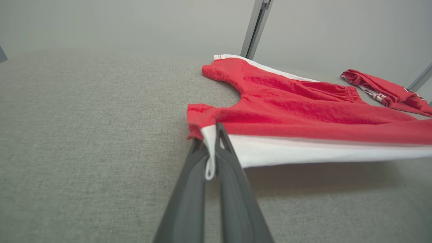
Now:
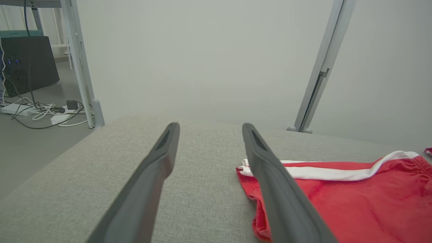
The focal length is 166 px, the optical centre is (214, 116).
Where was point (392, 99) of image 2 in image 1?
[323, 34]
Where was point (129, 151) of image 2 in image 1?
[32, 82]
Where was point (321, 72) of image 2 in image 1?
[263, 3]
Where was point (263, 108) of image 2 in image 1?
[207, 44]
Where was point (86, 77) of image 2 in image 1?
out of view
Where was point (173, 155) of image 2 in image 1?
moved
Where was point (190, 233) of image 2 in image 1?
[110, 147]
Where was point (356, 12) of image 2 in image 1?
out of view
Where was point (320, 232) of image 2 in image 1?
on the gripper
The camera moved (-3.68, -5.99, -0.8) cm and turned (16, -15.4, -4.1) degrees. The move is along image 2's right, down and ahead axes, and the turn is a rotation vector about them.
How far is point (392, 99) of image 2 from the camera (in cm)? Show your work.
In image 1: (323, 34)
Lens distortion: too large to triangulate
Depth by eye ≈ 62.7 cm
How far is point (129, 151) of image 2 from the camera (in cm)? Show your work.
In image 1: (32, 82)
Lens distortion: too large to triangulate
Depth by eye ≈ 31.7 cm
